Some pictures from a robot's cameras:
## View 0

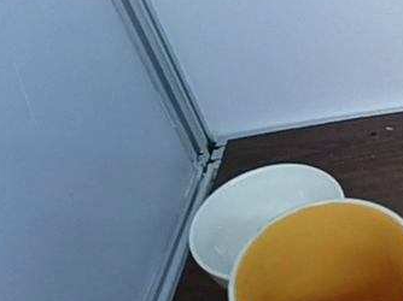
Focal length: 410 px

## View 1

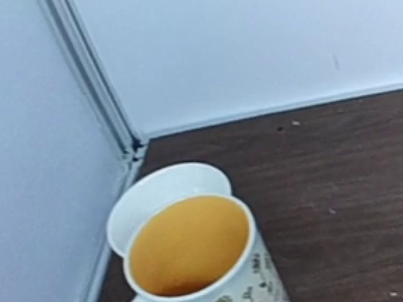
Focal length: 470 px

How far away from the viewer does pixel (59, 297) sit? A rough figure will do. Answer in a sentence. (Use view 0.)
I'd estimate 30 cm.
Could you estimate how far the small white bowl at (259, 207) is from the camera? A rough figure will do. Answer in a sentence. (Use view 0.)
I'd say 33 cm.
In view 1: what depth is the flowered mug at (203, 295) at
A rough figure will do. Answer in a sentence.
I'd estimate 25 cm.
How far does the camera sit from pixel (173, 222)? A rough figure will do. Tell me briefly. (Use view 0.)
48 cm from the camera.
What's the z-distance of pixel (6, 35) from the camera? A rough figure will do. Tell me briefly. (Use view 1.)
48 cm, roughly.
